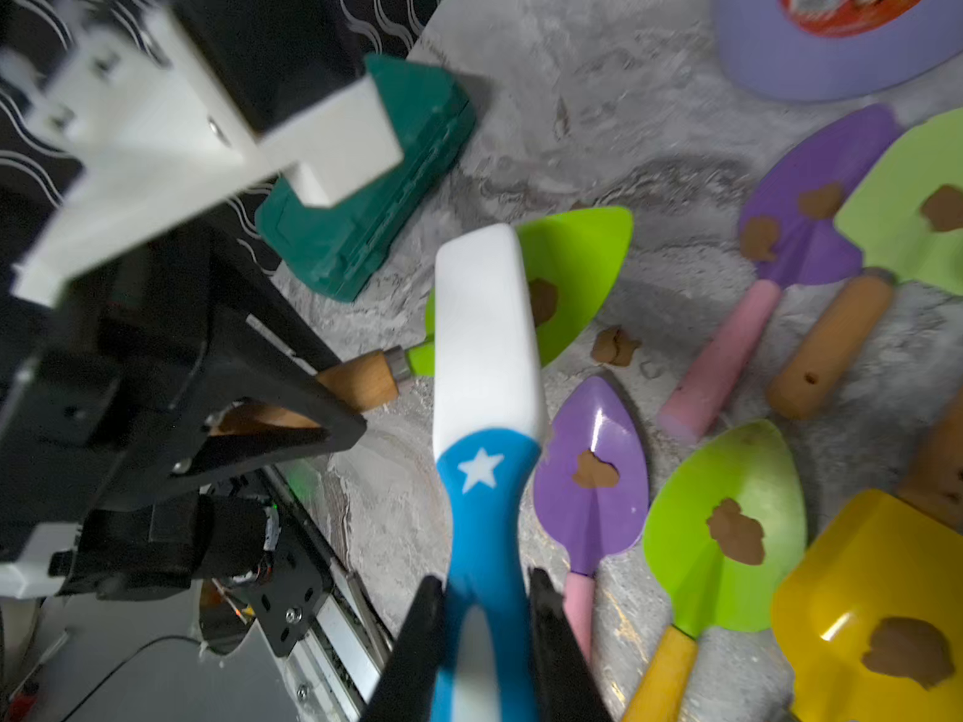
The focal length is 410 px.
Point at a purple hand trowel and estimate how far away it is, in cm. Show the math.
Position in the image: (591, 492)
Opposite edges: (533, 498), (639, 534)
Apparent size = √((639 - 533)² + (534 - 498)²) = 112 px
Actual size ≈ 6.7 cm
Distance = focal length × actual size / apparent size = 410 × 6.7 / 112 = 24.5 cm
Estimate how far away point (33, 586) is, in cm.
24.1
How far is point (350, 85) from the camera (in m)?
0.099
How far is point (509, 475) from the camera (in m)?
0.105
